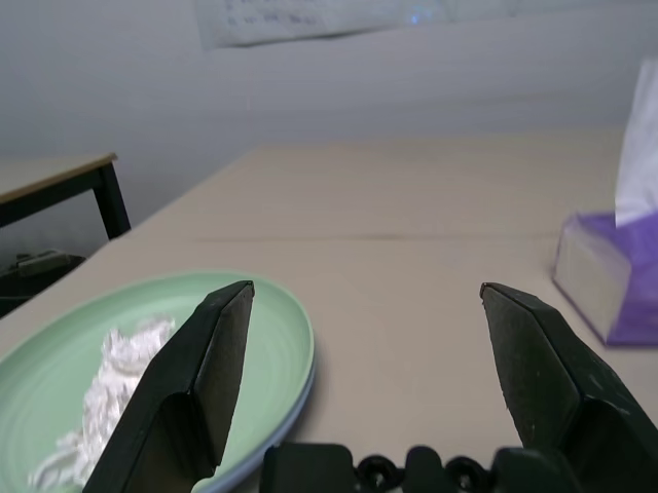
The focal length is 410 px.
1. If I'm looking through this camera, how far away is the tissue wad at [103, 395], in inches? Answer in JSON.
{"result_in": 7.9}
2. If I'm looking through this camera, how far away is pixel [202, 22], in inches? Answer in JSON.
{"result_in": 51.5}
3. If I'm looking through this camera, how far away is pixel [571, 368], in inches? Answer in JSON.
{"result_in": 3.1}
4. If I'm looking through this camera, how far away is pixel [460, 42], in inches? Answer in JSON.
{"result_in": 48.3}
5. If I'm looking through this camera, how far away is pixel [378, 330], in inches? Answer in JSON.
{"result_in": 11.8}
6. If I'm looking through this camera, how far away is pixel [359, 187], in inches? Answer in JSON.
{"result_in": 25.2}
